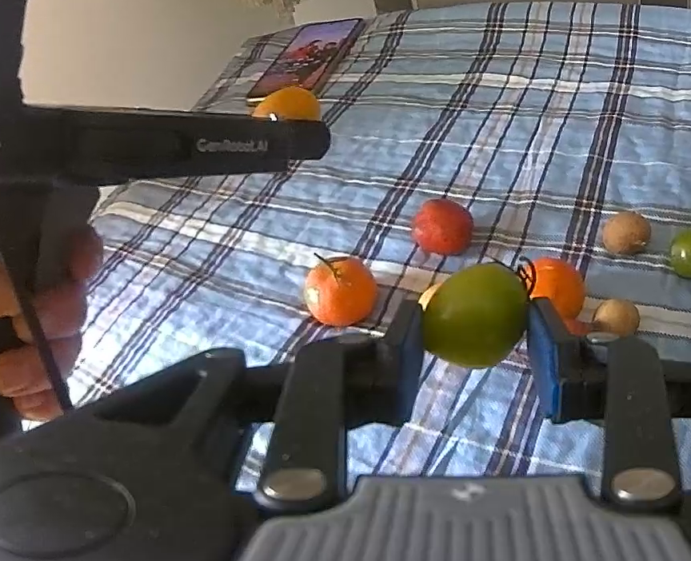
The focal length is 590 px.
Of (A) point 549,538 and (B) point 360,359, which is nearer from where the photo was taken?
(A) point 549,538

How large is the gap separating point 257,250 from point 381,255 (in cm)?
8.9

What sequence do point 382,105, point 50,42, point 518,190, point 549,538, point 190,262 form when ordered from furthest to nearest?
point 50,42 > point 382,105 > point 190,262 > point 518,190 > point 549,538

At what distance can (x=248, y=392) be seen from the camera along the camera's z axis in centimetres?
9.0

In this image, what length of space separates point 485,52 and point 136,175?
1.339ft

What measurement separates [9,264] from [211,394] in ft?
0.40

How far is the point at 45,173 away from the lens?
0.16m

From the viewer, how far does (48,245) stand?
19.3cm

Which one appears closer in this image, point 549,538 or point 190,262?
point 549,538

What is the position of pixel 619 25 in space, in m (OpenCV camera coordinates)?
(0.234, -0.219, 0.440)

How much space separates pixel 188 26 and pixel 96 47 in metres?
0.13

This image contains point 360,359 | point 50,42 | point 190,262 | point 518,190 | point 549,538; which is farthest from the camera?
point 50,42

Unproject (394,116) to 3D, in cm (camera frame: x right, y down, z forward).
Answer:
(3.8, -13.3, 46.7)

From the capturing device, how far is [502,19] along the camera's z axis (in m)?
0.50

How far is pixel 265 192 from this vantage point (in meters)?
0.44

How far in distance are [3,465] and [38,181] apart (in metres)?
0.12

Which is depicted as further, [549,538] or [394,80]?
[394,80]

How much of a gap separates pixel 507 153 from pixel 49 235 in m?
0.30

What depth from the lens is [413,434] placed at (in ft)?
0.86

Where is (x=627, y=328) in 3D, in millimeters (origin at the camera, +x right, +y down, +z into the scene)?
(129, 26, 255)

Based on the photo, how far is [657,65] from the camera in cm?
41.0

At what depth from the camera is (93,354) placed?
1.193 ft

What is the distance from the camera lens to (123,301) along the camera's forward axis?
39.5cm
